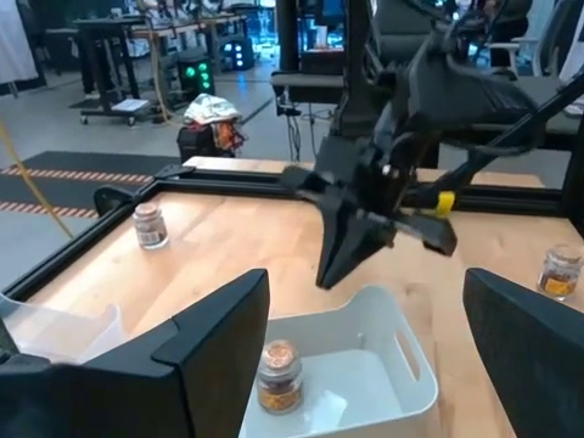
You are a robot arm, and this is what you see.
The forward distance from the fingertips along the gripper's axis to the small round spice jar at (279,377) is 16.2 cm.
